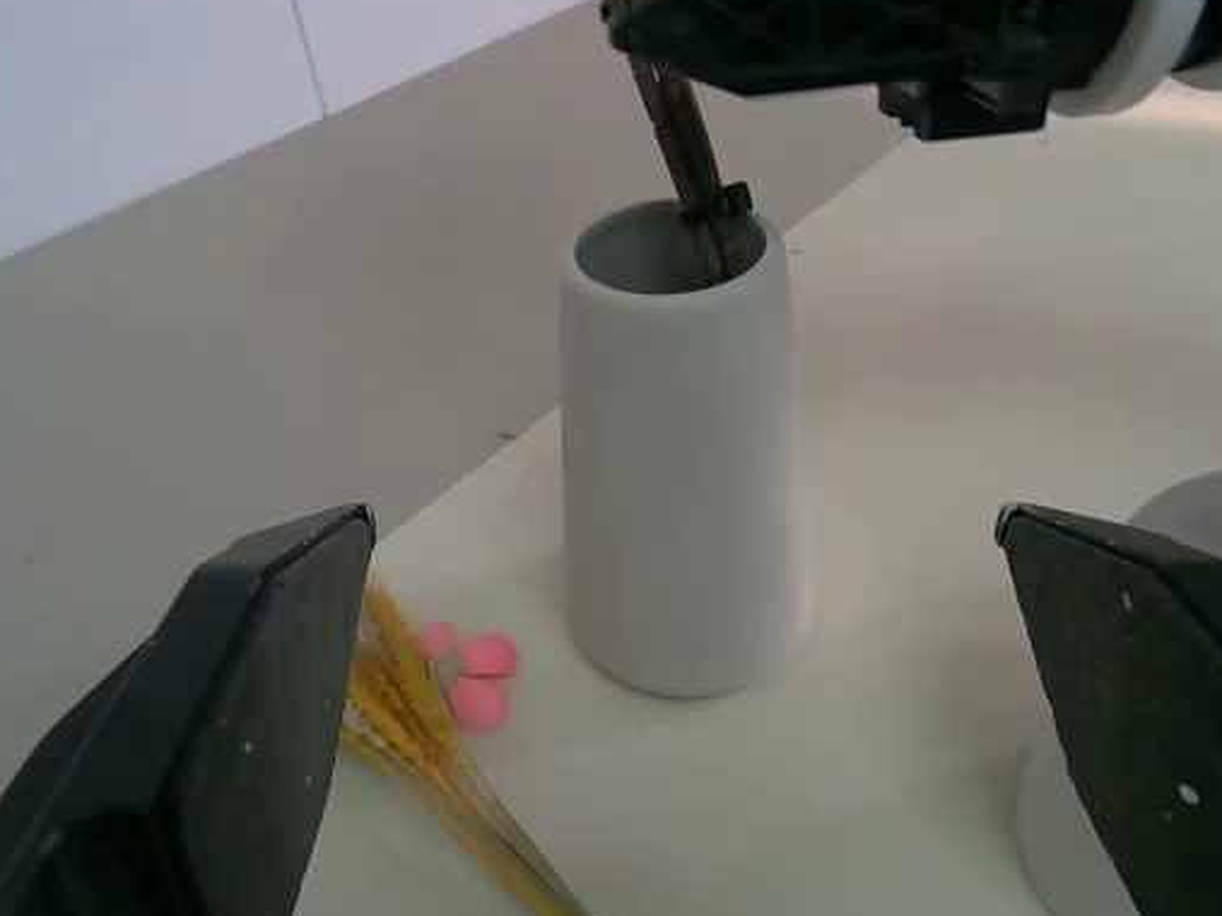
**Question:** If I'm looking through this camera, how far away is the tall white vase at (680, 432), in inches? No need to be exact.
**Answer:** 9 in

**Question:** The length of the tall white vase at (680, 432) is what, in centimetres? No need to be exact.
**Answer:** 14 cm

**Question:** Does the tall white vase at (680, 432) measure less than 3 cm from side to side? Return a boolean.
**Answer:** False

